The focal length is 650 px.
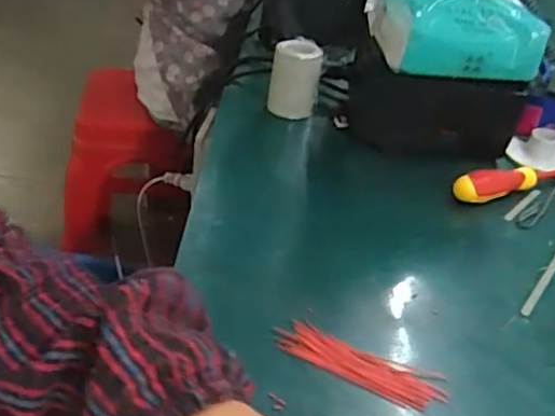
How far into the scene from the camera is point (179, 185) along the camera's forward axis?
72.2cm

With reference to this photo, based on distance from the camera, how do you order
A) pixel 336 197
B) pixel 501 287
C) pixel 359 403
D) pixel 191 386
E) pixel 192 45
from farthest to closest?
pixel 192 45 > pixel 336 197 > pixel 501 287 > pixel 359 403 > pixel 191 386

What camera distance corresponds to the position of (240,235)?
488mm

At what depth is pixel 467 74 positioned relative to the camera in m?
0.548

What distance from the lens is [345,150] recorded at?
0.604m

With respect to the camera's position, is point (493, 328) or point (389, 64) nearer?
point (493, 328)

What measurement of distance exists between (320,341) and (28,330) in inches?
7.48

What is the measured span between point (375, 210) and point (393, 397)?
194 mm

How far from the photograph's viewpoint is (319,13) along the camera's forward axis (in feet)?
2.547

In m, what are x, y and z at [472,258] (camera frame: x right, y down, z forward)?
(0.144, 0.038, 0.498)

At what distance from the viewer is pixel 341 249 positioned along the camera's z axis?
1.629ft

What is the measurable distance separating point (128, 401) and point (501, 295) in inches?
12.58

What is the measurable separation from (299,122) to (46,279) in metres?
0.390

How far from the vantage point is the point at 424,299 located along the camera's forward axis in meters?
0.454

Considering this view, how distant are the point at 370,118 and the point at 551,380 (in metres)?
0.282

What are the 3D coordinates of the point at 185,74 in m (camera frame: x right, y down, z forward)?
(-0.158, -0.228, 1.110)

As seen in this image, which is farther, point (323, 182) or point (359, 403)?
point (323, 182)

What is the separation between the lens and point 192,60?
3.629 feet

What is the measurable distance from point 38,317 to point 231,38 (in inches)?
34.33

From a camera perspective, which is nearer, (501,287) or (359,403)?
(359,403)

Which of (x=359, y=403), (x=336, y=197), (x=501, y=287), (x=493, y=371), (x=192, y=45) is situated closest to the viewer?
(x=359, y=403)

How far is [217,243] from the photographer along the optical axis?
0.474m

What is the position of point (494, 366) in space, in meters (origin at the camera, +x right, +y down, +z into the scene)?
(0.133, 0.099, 0.413)
